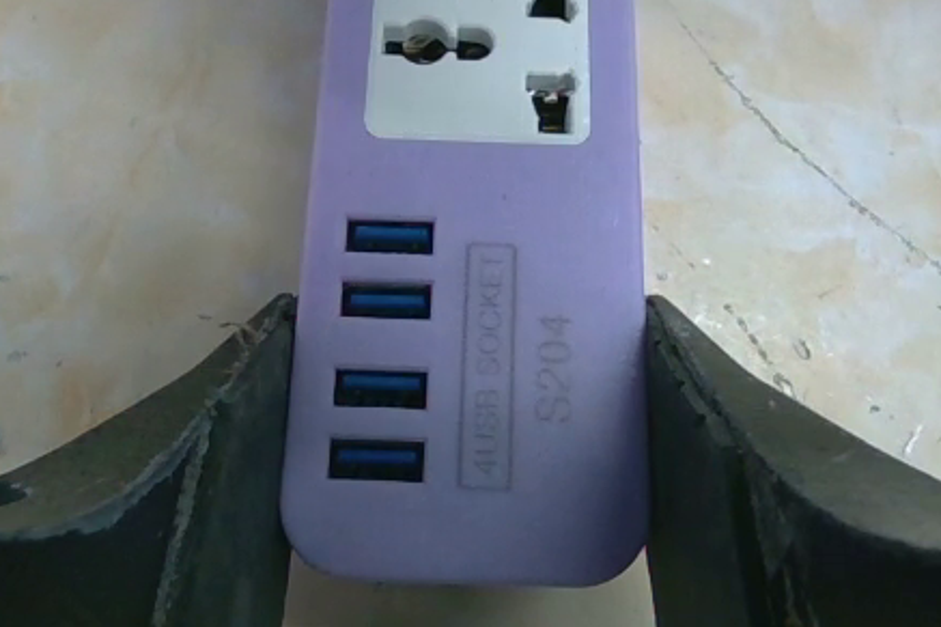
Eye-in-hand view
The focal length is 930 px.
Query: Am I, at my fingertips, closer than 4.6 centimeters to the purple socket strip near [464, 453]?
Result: Yes.
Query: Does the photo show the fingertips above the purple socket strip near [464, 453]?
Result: Yes.
